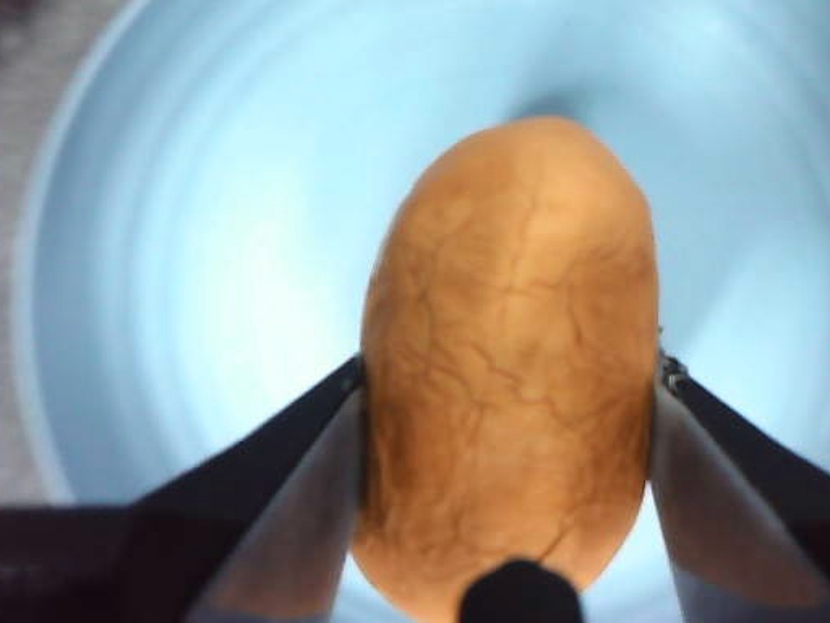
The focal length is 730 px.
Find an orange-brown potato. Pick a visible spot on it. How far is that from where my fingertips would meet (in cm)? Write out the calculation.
Where the fingertips would meet: pixel (508, 372), depth: about 13.4 cm
Orange-brown potato: pixel (508, 339), depth: about 10.7 cm
Forward = object depth - fingertip depth = 10.7 - 13.4 = -2.7 cm
Right of the fingertips: about 0.0 cm
Down from the fingertips: about -1.0 cm
Distance = sqrt(forward^2 + right^2 + down^2) = sqrt((-2.7)^2 + 0.0^2 + (-1.0)^2) = 2.9 cm
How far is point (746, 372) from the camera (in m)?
0.172
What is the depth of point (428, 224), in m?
0.116
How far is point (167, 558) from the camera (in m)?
0.071
